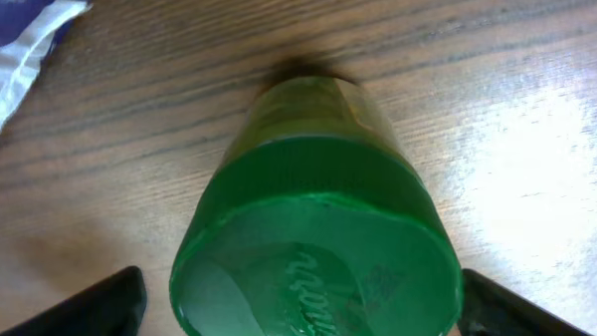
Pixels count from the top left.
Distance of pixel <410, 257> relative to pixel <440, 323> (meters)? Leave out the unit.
0.022
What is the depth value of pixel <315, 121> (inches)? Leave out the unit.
3.2
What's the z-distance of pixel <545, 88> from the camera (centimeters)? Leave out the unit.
12.7
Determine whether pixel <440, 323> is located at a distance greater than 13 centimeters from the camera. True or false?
False
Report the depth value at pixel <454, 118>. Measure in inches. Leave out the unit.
5.3
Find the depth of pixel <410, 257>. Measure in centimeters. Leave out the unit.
6.3
